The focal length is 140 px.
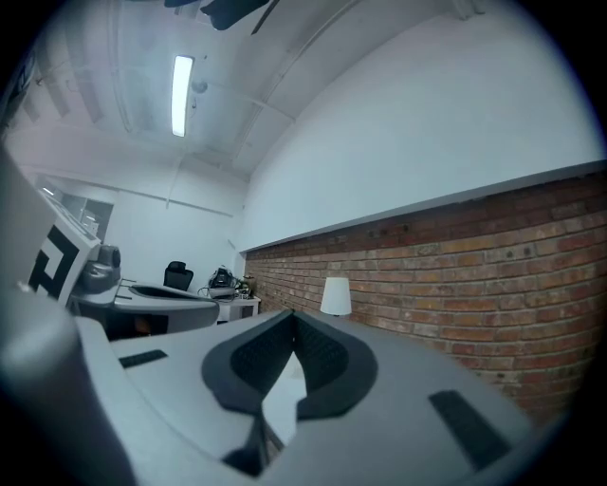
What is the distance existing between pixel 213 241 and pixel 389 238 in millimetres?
2594

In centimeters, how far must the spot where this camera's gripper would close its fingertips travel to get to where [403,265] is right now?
69.7

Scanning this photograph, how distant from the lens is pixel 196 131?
1718 mm

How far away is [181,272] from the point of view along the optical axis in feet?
5.869

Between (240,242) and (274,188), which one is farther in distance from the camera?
(240,242)

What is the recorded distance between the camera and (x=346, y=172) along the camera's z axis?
772 mm

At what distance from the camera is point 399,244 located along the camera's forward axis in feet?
2.017

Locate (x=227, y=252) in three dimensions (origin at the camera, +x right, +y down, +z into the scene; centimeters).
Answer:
(-129.3, 16.9, 247.2)

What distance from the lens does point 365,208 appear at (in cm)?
64.9

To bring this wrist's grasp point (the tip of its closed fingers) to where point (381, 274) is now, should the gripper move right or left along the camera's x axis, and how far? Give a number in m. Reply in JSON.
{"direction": "right", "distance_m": 0.437}

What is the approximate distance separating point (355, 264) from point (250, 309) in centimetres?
159.1

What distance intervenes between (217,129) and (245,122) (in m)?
0.494

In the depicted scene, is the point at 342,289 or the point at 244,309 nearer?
the point at 342,289

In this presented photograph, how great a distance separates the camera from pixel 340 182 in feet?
2.634

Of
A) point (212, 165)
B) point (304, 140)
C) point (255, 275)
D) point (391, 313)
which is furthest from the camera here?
point (212, 165)

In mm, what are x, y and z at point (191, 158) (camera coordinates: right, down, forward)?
(-2082, -1660, 2175)

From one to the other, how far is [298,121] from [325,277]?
5.977 ft

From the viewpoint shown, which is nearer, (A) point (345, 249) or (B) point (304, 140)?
(A) point (345, 249)

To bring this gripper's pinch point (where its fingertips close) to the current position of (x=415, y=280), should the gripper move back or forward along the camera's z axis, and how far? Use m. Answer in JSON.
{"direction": "forward", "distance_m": 0.415}

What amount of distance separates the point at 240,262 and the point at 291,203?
1.775 meters

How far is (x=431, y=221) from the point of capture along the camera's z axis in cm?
50.3

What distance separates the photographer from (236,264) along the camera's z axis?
2.486m

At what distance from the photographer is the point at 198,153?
2.218m

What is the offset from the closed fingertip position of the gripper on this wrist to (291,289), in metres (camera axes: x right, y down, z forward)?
(-0.048, 0.376, 1.158)

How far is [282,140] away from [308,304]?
2.092m

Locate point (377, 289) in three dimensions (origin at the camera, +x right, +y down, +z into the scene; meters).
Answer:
(0.410, 0.244, 0.665)

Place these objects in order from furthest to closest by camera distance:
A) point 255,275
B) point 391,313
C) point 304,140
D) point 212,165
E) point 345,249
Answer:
point 212,165
point 255,275
point 304,140
point 345,249
point 391,313
